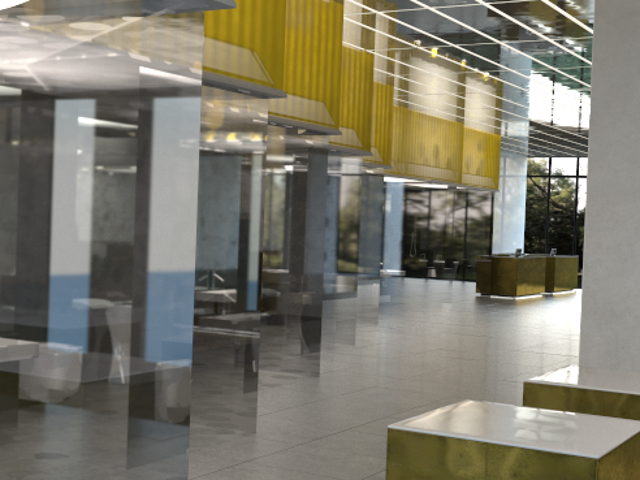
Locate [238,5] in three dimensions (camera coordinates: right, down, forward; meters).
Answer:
(-0.87, -2.49, 11.83)

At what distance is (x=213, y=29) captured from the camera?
11.4 meters

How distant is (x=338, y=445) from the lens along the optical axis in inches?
489

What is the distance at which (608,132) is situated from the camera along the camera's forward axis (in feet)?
41.8

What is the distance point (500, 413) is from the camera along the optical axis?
8.08 m

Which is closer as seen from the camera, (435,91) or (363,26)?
(363,26)

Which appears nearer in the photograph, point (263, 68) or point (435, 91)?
point (263, 68)

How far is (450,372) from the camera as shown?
765 inches

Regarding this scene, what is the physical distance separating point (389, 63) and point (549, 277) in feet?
80.9

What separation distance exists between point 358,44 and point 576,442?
1546 centimetres

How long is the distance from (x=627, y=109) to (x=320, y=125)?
18.6 ft

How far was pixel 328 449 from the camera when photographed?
1217 centimetres

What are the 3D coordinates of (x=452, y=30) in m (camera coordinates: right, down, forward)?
(2.24, -3.66, 20.05)

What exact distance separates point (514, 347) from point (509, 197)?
27464mm

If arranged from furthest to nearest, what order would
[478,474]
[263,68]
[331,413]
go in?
[331,413], [263,68], [478,474]

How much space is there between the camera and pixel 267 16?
1240 cm

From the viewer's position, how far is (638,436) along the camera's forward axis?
25.3ft

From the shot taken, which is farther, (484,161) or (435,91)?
(484,161)

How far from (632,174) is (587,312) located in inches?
61.7

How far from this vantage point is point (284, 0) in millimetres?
12737

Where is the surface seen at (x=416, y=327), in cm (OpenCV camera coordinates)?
(228, 214, 2801)

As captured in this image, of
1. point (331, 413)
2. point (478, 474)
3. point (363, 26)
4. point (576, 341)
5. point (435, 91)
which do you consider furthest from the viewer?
point (435, 91)

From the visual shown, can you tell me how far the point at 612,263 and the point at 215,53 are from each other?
16.0 feet
